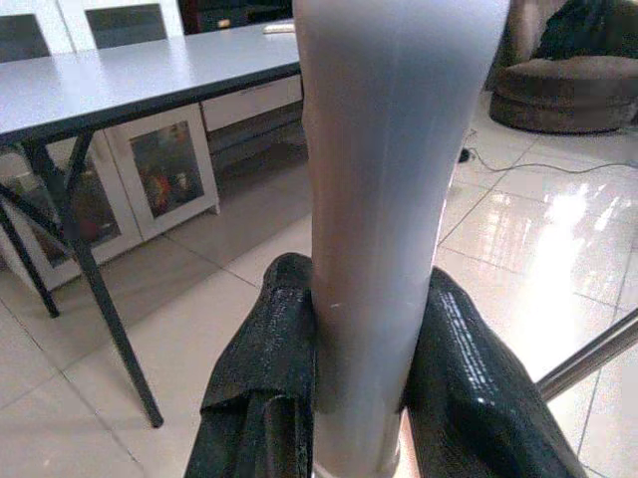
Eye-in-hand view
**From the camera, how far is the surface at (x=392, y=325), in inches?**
2.7 inches.

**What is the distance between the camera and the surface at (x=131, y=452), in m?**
0.856 meters.

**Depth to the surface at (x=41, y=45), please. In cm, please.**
102.8 centimeters.

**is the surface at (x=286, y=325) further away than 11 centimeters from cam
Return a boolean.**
False

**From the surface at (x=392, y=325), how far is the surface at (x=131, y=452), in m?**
0.993 meters.

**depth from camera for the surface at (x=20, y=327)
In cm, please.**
116.5 centimeters.

